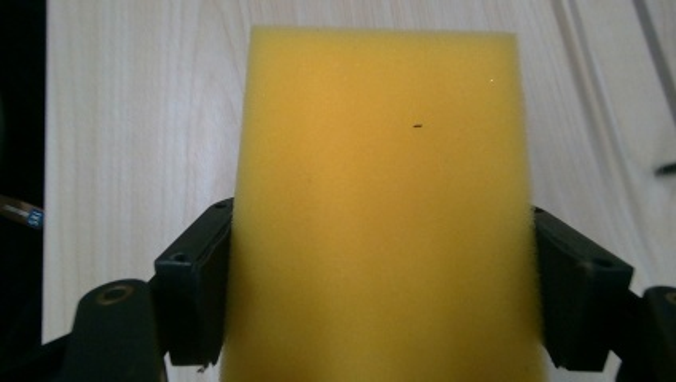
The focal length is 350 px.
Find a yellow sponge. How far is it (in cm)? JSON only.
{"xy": [383, 293], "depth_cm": 7.4}
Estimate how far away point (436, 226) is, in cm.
7.6
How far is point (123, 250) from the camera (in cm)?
13.3
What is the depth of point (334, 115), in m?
0.080
